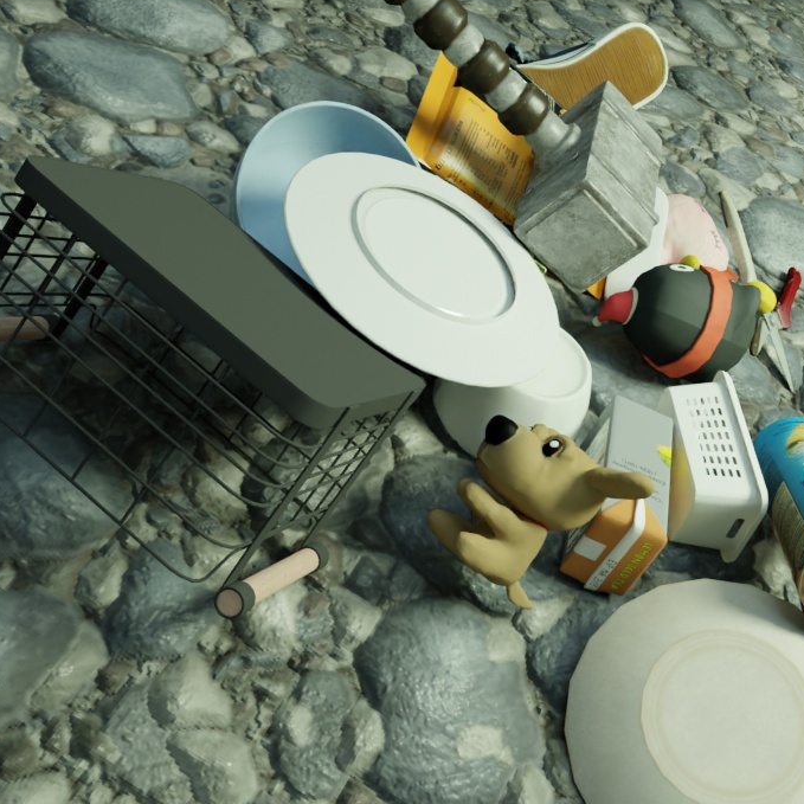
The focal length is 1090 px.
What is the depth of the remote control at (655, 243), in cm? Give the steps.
Opposite edges: (666, 194), (606, 298)
True span parallel to the image plane ≈ 10.6 cm
Span in pixels = √((666 - 606)² + (298 - 194)²) = 120 px
Depth = focal length × true span / span in pixels = 1090 × 10.6 / 120 = 96.3 cm
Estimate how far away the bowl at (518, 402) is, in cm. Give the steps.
Opposite edges: (443, 431), (592, 369)
True span parallel to the image plane ≈ 11.7 cm
Span in pixels = √((592 - 443)² + (431 - 369)²) = 161 px
Depth = focal length × true span / span in pixels = 1090 × 11.7 / 161 = 79.2 cm
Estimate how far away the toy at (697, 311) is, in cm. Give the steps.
Opposite edges: (621, 291), (758, 352)
True span parallel to the image plane ≈ 12.2 cm
Span in pixels = √((758 - 621)² + (352 - 291)²) = 150 px
Depth = focal length × true span / span in pixels = 1090 × 12.2 / 150 = 88.7 cm
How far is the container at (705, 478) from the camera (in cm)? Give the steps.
Opposite edges: (716, 374), (731, 562)
True span parallel to the image plane ≈ 13.9 cm
Span in pixels = √((731 - 716)² + (562 - 374)²) = 189 px
Depth = focal length × true span / span in pixels = 1090 × 13.9 / 189 = 80.2 cm
